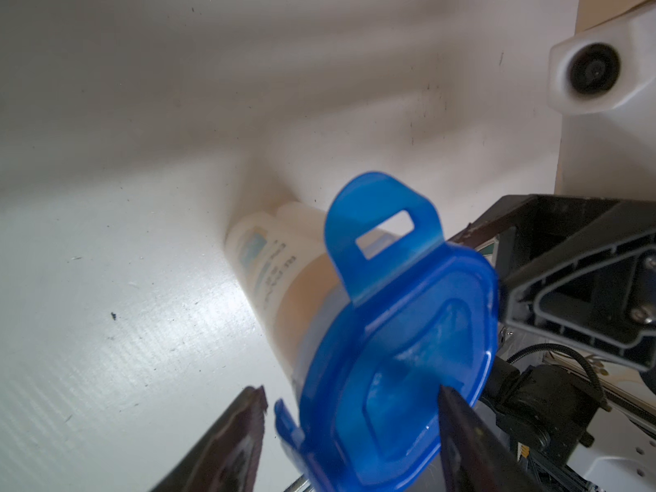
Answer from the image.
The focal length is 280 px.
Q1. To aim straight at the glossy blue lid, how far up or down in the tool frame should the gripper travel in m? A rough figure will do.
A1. up: 0.02 m

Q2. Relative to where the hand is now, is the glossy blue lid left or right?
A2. right

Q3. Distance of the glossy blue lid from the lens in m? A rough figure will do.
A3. about 0.09 m

